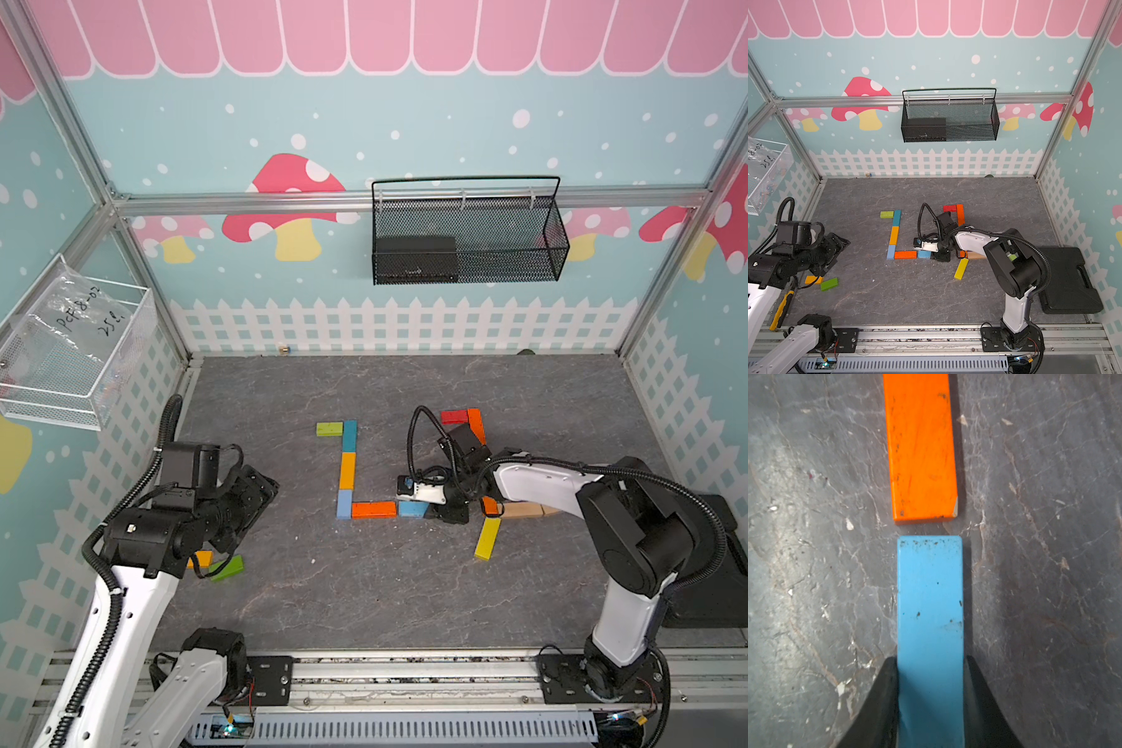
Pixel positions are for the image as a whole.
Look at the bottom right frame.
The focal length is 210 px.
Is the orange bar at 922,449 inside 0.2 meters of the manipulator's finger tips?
Yes.
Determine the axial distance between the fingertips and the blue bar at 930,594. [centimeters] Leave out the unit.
1.0
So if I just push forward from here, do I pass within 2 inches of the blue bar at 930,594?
Yes.
